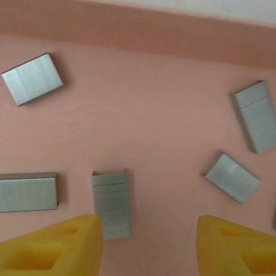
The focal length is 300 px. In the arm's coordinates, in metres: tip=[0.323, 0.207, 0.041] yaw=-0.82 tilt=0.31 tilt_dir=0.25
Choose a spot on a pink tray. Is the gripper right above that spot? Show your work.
Pink tray: at (155, 24)
Going straight down, the gripper lands at: (139, 195)
Gap right in the image ≈ 0.000 m
Gap up in the image ≈ 0.062 m
Image right, in the arm's axes = (cos(yaw), sin(yaw)) = (cos(-0.82), sin(-0.82)) = (0.682, -0.731)
Image up, in the arm's axes = (-sin(yaw), cos(yaw)) = (0.731, 0.682)
Move = gap right × image right + gap up × image up = 0.000 × (0.682, -0.731) + 0.062 × (0.731, 0.682) = (0.045, 0.042) m
Goal = tip + move = (0.323, 0.207) + (0.045, 0.042) = (0.368, 0.249) m
Distance to move = √(0.045² + 0.042²) = 0.062 m
Lined up (within 0.02 m)? 0.062 ≥ 0.02, so no
